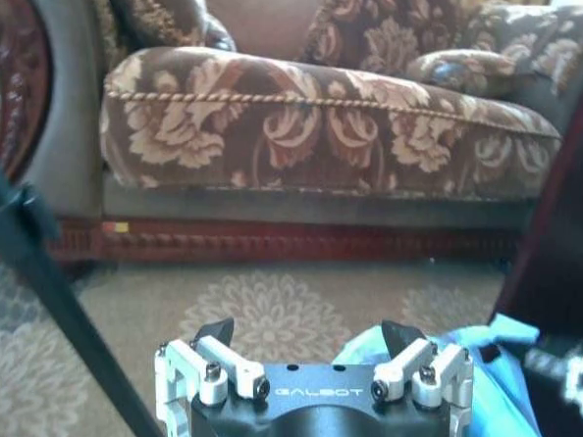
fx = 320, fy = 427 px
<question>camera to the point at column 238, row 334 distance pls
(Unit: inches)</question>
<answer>about 31.6 in</answer>
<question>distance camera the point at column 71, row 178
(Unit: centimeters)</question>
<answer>about 71.4 cm</answer>
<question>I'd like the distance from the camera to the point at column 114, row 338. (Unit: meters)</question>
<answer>about 0.732 m</answer>
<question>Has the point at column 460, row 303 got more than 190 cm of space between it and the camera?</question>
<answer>no</answer>
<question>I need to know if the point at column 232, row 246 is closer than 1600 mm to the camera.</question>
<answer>yes</answer>
